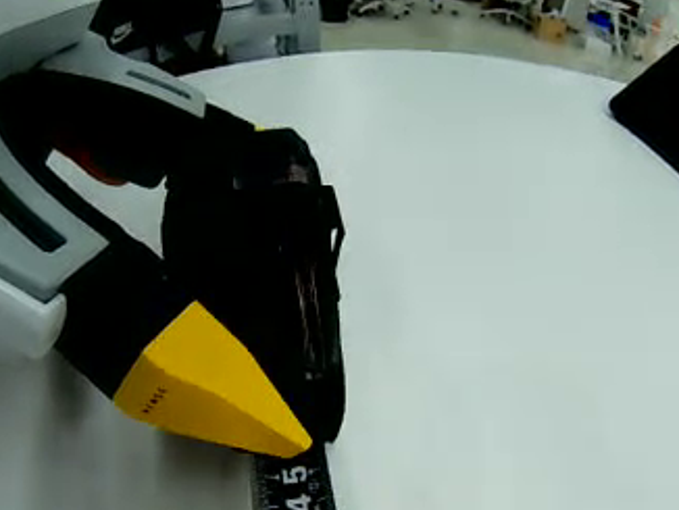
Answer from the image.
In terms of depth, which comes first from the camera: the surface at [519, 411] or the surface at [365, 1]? The surface at [519, 411], by the look of it.
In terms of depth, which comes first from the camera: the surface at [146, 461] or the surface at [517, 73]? The surface at [146, 461], by the look of it.
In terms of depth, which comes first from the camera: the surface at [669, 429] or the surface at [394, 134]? The surface at [669, 429], by the look of it.
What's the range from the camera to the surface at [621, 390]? About 0.150 m from the camera.
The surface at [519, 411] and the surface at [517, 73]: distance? I'd say 0.418 m.
